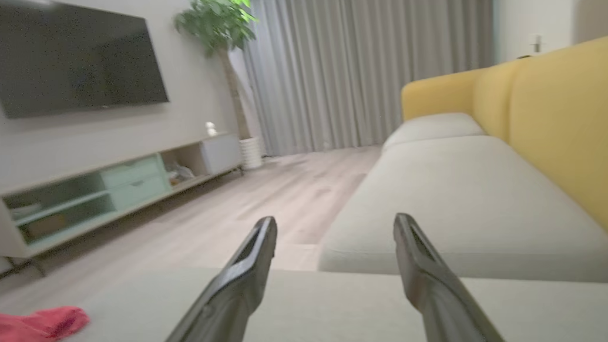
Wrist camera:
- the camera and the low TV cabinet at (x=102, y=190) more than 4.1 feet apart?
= Yep.
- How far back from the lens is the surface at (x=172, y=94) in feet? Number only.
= 9.9
